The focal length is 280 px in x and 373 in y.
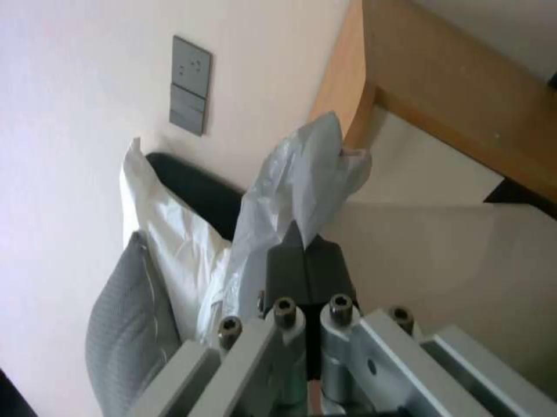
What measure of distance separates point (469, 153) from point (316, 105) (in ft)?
1.08

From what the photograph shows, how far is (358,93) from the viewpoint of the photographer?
0.26 meters

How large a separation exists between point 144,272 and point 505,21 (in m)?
0.82

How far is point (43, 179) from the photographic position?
0.89m

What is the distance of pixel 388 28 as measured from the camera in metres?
0.35

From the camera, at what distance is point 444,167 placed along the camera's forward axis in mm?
288

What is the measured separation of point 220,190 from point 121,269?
0.28m

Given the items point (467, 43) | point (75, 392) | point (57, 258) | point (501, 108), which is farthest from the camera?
point (75, 392)

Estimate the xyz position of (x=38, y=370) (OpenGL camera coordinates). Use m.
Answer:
(-1.185, -0.598, -1.375)

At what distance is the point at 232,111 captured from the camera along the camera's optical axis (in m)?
0.67

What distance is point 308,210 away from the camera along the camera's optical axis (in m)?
0.13

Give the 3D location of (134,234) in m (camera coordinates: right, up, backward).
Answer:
(-0.360, -0.047, -0.699)

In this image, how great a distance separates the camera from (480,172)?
0.28 metres

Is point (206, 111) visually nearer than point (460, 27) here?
No

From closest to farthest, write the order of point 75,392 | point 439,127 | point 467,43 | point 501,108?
point 439,127 → point 501,108 → point 467,43 → point 75,392

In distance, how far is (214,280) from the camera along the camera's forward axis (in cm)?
64.0

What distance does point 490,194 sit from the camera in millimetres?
295

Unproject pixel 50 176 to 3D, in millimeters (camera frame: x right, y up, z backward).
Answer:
(-718, 76, -878)

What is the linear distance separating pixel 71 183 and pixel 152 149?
1.103 feet

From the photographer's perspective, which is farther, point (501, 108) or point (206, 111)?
point (206, 111)

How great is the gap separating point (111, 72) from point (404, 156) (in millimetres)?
677

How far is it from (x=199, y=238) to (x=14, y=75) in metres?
0.56

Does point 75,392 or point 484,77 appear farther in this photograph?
point 75,392
